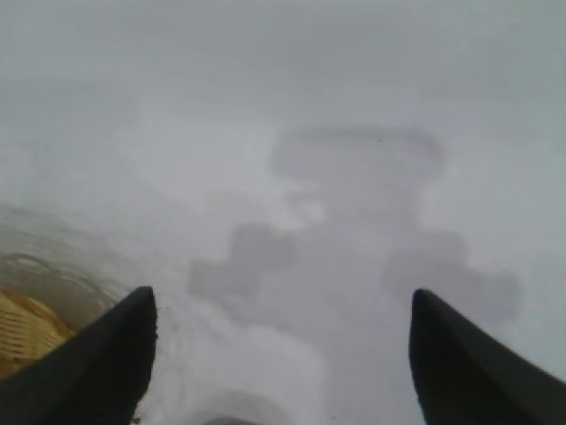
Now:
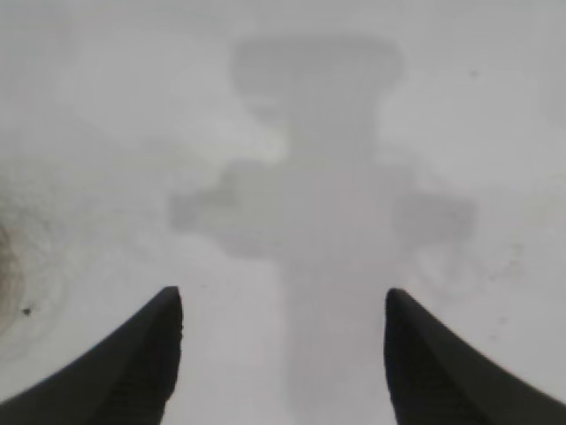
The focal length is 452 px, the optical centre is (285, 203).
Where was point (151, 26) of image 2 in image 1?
[308, 145]
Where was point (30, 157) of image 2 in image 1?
[170, 259]
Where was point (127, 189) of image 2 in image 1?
[261, 301]
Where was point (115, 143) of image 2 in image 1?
[256, 253]
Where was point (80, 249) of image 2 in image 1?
[203, 359]
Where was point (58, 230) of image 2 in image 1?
[185, 337]
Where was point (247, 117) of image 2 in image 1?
[395, 238]
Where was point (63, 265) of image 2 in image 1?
[183, 374]
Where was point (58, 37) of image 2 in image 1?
[217, 150]
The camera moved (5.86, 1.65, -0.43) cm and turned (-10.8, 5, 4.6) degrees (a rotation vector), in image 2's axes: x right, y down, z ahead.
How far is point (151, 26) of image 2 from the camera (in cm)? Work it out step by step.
Match in image 1: (308, 145)
Lens distortion: small
Without the rotation = (308, 145) rotated by (10.8, -5, -4.6) degrees = (260, 55)
Disparity in x = 260 − 151 = 109 px
Pixels from centre = 260 − 285 = -25 px
Depth = (focal length × move right − pixels from centre × move ahead) / disparity = (452 × 5.86 − (-25) × (-0.43)) / 109 = (2648.72 − 10.75) / 109 = 2637.97 / 109 = 24.2 cm
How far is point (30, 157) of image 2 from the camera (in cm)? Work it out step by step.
Match in image 1: (170, 259)
Lens distortion: small
Without the rotation = (170, 259) rotated by (10.8, -5, -4.6) degrees = (129, 185)
Disparity in x = 129 − 30 = 99 px
Pixels from centre = 129 − 285 = -156 px
Depth = (focal length × move right − pixels from centre × move ahead) / disparity = (452 × 5.86 − (-156) × (-0.43)) / 99 = (2648.72 − 67.08) / 99 = 2581.64 / 99 = 26.1 cm
